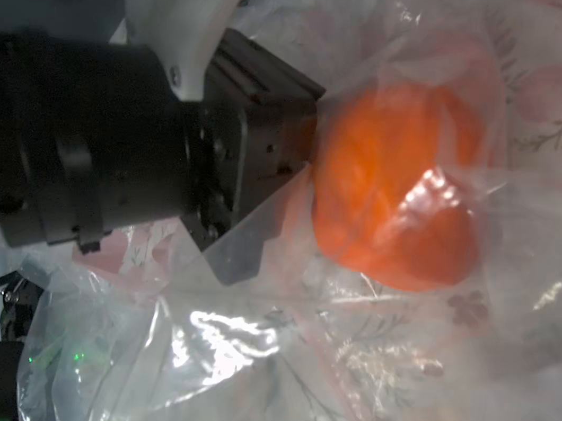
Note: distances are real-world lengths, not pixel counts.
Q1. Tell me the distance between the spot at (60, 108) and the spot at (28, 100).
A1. 6 mm

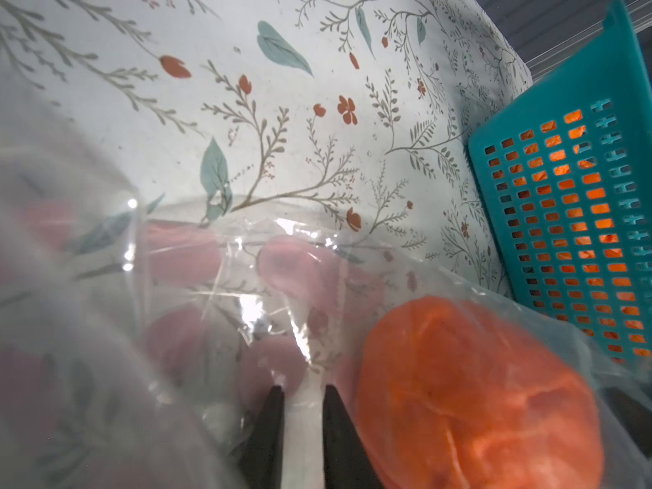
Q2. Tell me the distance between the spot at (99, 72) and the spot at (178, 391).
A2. 93 mm

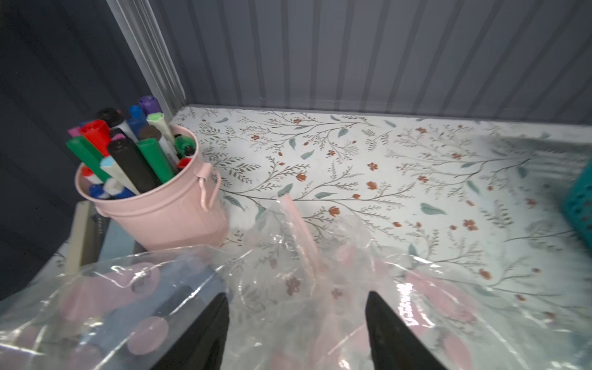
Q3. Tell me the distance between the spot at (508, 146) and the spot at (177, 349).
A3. 517 mm

